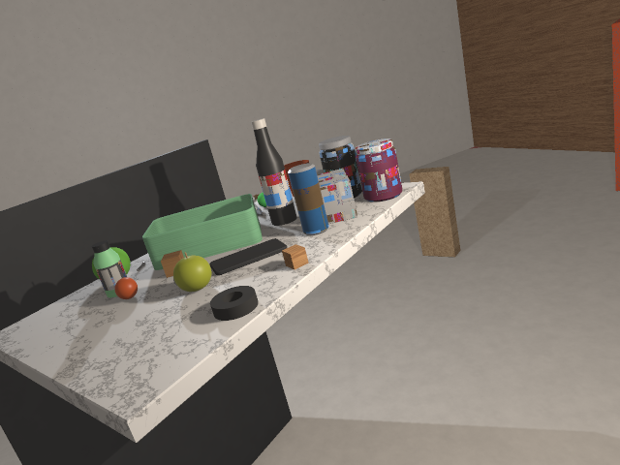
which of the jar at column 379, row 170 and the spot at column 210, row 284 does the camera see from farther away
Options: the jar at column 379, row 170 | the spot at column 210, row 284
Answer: the jar at column 379, row 170
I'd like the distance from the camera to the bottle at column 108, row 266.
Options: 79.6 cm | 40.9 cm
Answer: 79.6 cm
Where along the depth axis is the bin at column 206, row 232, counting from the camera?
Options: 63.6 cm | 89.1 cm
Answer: 89.1 cm
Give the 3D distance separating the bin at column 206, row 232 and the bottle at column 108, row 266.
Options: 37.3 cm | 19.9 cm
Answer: 19.9 cm
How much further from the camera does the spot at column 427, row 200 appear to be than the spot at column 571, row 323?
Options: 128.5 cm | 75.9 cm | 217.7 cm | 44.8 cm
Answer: 75.9 cm
